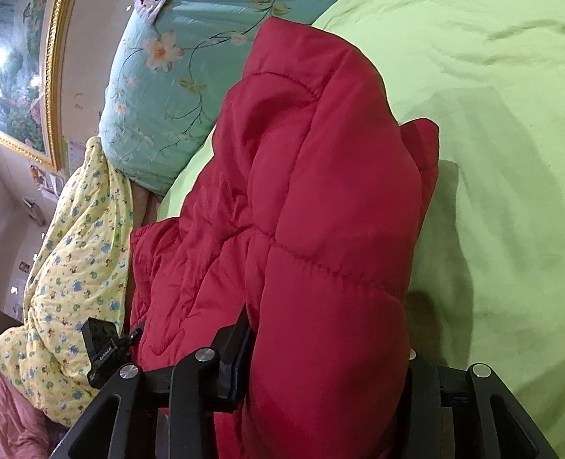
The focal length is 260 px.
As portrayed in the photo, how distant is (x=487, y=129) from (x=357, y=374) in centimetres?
16.0

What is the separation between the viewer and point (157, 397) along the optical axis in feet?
0.213

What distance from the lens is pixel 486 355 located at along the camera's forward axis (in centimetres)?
8.4

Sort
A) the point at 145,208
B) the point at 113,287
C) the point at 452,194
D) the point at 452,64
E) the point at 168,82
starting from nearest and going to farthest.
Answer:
the point at 452,194, the point at 452,64, the point at 168,82, the point at 113,287, the point at 145,208

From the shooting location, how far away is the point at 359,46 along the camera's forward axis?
27.3 centimetres

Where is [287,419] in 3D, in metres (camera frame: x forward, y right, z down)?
(0.062, 0.000, 0.055)

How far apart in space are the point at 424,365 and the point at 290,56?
14.6cm

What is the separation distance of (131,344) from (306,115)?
408 millimetres

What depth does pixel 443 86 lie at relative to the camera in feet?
0.514

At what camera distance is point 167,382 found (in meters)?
0.069

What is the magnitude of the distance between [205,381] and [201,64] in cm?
58.6

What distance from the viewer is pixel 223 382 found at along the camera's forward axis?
2.80 inches

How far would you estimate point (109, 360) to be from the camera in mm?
312

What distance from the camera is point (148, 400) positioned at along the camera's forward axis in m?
0.064

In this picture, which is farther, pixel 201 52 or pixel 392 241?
pixel 201 52

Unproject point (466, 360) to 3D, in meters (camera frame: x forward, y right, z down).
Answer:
(0.091, 0.086, 0.063)

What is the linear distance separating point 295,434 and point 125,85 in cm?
74.7

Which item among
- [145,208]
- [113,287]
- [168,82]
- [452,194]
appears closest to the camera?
[452,194]

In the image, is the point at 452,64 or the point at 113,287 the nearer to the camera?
the point at 452,64

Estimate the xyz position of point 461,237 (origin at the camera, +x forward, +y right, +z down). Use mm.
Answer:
(118, 96, 4)

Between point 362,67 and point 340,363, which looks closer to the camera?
point 340,363

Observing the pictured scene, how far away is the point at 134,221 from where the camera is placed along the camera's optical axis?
83.3 cm

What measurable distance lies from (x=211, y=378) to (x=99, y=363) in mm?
400
